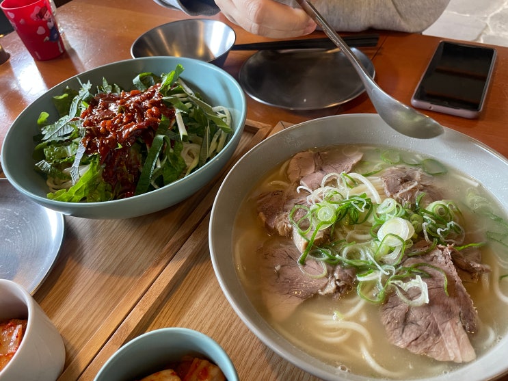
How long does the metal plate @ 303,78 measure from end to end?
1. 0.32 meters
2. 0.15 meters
2.

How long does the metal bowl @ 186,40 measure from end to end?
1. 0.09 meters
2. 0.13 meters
2.

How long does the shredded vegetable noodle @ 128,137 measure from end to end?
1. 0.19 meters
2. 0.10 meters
1.

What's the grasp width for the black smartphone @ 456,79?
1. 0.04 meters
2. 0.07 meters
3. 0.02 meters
2.

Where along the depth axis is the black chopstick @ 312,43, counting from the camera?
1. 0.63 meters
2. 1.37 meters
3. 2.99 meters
1.

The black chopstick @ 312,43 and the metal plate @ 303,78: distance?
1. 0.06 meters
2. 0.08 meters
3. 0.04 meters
1.

